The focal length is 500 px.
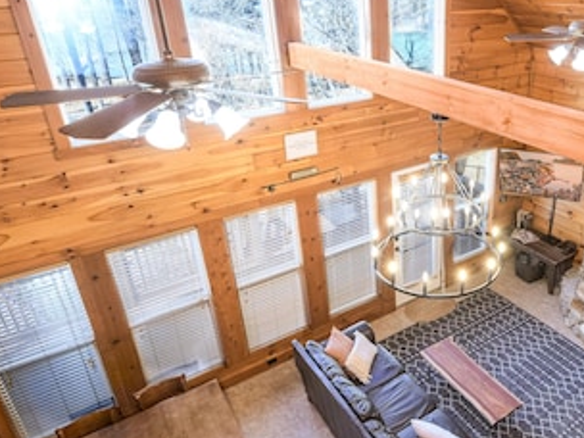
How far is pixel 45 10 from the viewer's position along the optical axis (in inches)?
174

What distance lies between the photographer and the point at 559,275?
6718mm

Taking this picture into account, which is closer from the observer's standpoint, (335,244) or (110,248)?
(110,248)

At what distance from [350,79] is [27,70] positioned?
2.48 meters

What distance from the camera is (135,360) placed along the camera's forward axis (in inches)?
227

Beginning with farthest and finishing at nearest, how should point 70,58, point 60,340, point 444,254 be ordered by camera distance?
1. point 444,254
2. point 60,340
3. point 70,58

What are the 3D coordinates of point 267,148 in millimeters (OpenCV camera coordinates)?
(-182, -736, 5387)

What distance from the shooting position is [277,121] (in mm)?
5297

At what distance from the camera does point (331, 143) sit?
18.5 ft

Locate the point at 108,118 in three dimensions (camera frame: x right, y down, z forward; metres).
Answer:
(-0.63, -0.38, 2.06)

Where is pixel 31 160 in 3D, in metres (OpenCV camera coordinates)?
(-1.99, -0.49, 4.70)

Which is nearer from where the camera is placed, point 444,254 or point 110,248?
point 110,248

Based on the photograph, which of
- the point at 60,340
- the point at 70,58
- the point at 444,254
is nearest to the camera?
the point at 70,58

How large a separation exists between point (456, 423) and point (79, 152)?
13.6 ft

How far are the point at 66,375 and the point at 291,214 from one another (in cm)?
261

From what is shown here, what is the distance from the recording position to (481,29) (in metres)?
5.93

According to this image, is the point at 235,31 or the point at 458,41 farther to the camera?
the point at 458,41

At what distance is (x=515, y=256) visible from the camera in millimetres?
7302

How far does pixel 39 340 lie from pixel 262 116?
2881 millimetres

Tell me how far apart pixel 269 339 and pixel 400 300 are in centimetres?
186

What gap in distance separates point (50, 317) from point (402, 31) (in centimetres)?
457

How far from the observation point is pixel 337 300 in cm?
664

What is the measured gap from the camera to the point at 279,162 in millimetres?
5484
